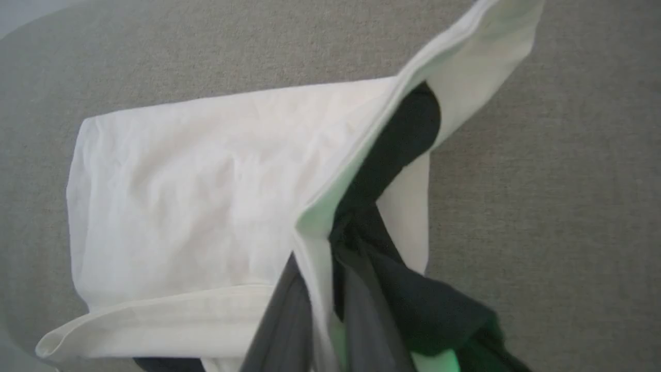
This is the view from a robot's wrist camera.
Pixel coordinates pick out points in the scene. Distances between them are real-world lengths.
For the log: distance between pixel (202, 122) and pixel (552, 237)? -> ~23.9 centimeters
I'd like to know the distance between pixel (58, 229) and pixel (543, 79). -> ~40.8 centimeters
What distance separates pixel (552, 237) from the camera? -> ~13.9 centimeters
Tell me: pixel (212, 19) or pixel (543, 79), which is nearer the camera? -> Pixel (543, 79)
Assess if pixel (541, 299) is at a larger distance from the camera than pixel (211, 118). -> No
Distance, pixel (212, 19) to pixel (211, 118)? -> ~13.0 centimeters
